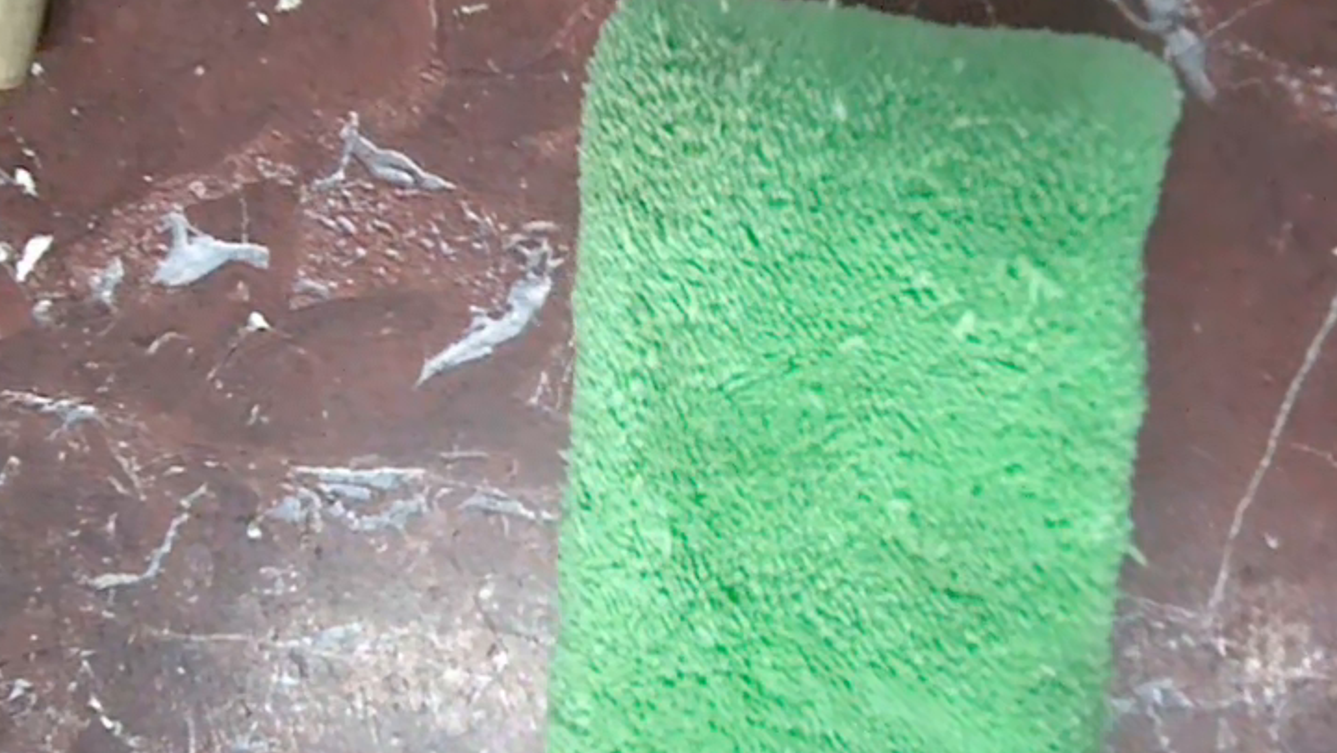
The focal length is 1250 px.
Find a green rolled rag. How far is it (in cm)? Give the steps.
Pixel: (855, 525)
Opposite edges: (558, 536), (1117, 590)
Size in pixels = √((1117 − 558)² + (590 − 536)²) = 562 px
Actual size ≈ 7.8 cm
Depth = focal length × actual size / size in pixels = 1250 × 7.8 / 562 = 17.3 cm
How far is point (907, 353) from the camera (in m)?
0.159
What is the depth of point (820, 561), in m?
0.168
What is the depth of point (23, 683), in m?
0.281
